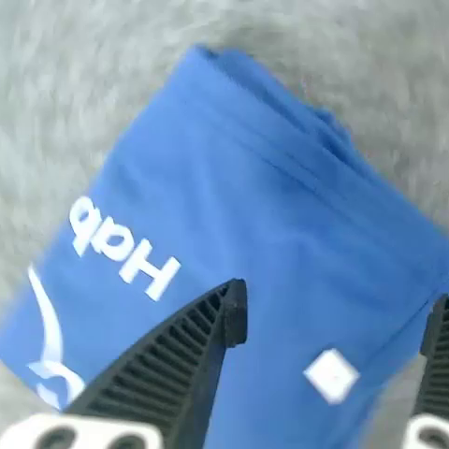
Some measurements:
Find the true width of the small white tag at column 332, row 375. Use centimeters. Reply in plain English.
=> Close to 2.0 cm.
